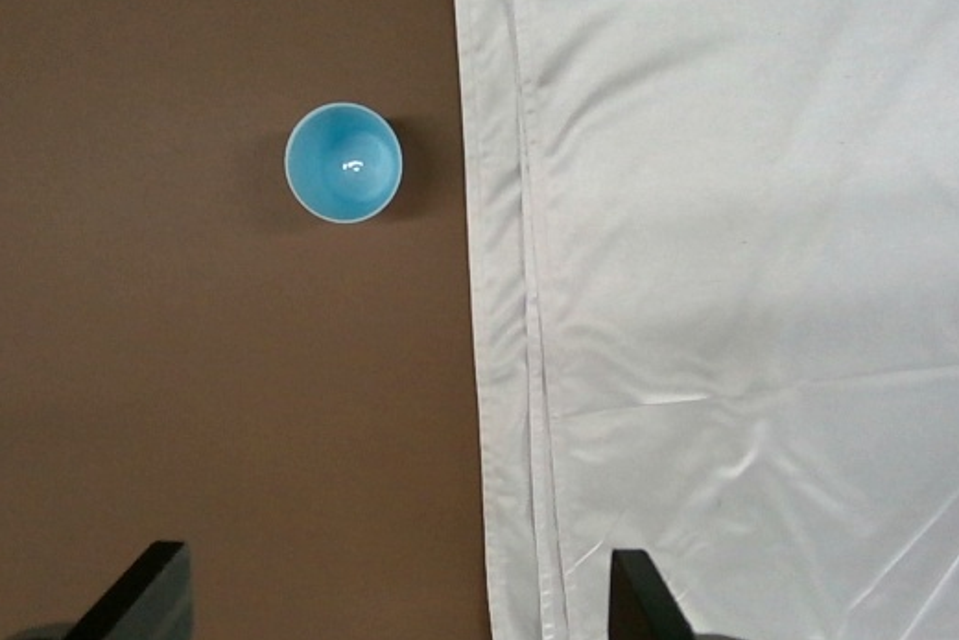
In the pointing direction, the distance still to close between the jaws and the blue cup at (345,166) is 39.2 cm.
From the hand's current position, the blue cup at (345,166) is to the left.
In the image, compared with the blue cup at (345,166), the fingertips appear lower.
